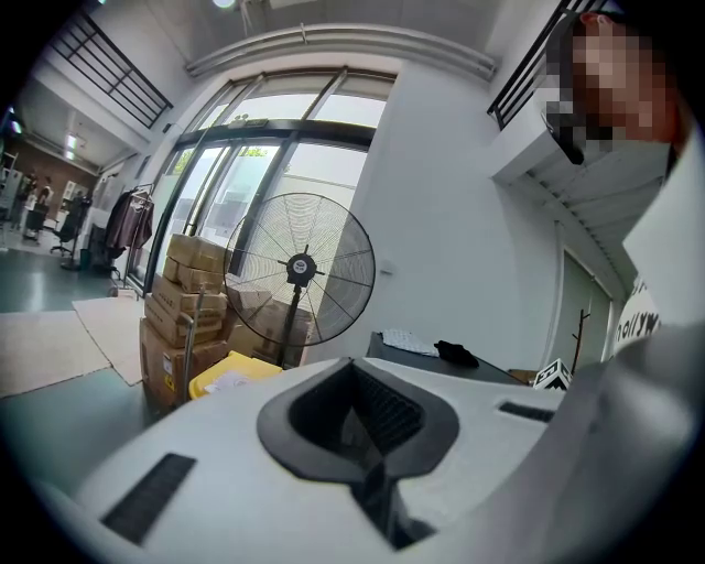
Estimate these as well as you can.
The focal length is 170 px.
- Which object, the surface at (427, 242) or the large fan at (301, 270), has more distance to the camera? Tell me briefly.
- The surface at (427, 242), I'd say.
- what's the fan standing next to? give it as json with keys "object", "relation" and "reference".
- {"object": "fan", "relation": "next to", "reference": "stack of cardboard boxes"}
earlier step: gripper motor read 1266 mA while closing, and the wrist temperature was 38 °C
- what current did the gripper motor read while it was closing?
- 1266 mA
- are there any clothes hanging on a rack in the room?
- yes, some clothes are hanging on a rack on the left side.
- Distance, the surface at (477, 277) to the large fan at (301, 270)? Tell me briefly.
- ~128.3 centimeters
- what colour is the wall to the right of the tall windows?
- the wall is white.
